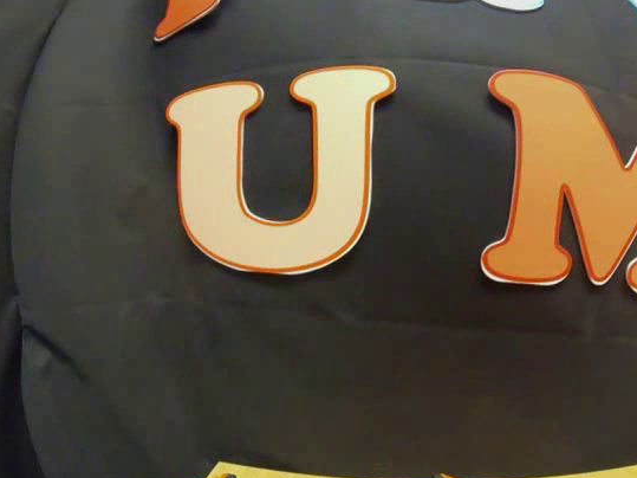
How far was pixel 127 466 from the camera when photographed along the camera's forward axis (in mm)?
491

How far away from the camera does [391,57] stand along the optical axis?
1.436 feet

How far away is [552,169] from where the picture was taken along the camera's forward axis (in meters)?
0.393

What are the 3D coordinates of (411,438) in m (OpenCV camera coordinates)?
(0.146, 0.344, 0.493)

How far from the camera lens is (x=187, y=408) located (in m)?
0.557

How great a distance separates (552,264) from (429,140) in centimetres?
23.1

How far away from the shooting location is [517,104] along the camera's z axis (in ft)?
1.294

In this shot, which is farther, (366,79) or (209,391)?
(209,391)

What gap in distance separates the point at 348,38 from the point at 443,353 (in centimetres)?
50.6

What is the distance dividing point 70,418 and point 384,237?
23.73 inches

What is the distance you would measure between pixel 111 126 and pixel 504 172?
582 millimetres

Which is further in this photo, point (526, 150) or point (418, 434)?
point (418, 434)

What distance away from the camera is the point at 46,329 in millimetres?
478

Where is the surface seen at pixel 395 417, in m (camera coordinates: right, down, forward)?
(0.115, 0.297, 0.495)

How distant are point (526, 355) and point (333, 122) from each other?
1.441 feet

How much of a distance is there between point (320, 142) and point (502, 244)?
0.881 feet

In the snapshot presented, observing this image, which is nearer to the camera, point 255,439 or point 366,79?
point 366,79

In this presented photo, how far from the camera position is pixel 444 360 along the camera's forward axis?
0.470 meters

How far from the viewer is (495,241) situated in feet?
1.421

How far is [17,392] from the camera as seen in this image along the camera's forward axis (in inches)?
17.04

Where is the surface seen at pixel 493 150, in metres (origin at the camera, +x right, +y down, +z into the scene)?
(0.208, -0.133, 0.419)
